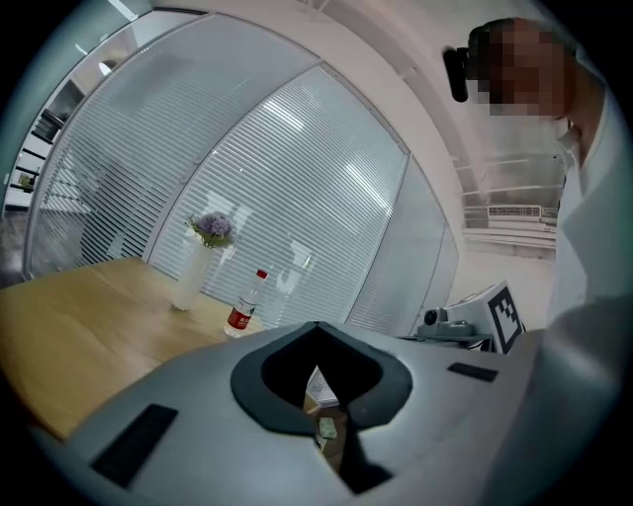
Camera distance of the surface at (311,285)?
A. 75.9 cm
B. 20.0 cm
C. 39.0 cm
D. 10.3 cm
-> A
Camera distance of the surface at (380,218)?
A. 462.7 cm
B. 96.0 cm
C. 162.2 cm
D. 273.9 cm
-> B
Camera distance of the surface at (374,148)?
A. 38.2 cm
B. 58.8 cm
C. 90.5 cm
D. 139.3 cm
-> C
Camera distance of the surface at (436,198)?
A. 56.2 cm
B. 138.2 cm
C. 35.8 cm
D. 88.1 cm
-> B
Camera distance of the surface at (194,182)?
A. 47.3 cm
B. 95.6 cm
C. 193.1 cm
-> A
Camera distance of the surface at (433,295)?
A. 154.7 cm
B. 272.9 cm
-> A
